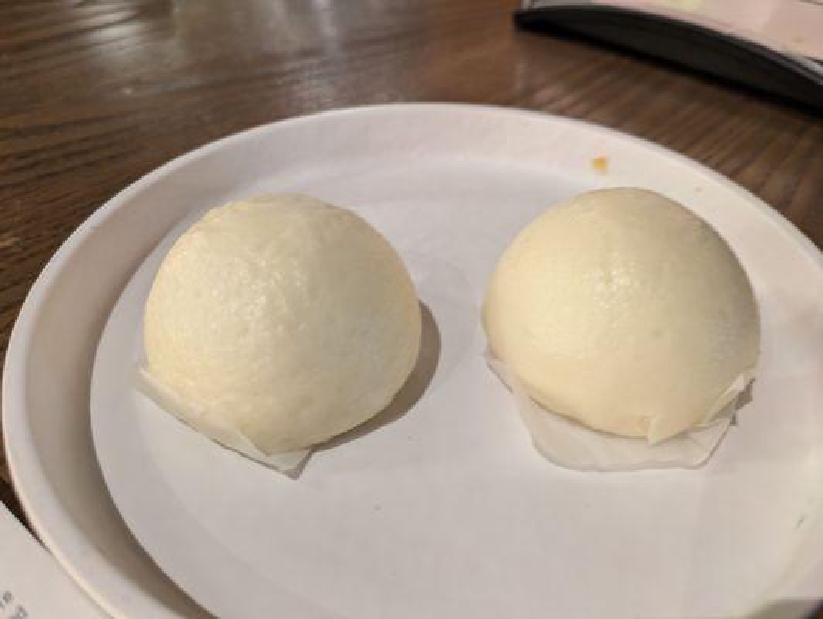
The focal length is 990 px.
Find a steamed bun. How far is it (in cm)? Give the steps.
Position in the image: (280, 322)
Edge pixels: (144, 338), (416, 307)
Size in the image = sqrt((416 - 144)^2 + (338 - 307)^2) = 274 px
True size: about 6.9 cm
Depth = focal length * true size / size in the image = 990 * 6.9 / 274 = 24.9 cm
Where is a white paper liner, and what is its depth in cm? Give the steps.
Position in the image: (610, 446)
Edge pixels: (526, 427), (718, 440)
Size in the image = sqrt((718 - 526)^2 + (440 - 427)^2) = 192 px
True size: about 4.9 cm
Depth = focal length * true size / size in the image = 990 * 4.9 / 192 = 25.3 cm
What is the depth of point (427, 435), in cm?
25.7
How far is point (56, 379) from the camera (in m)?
0.26
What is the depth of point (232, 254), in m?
0.25
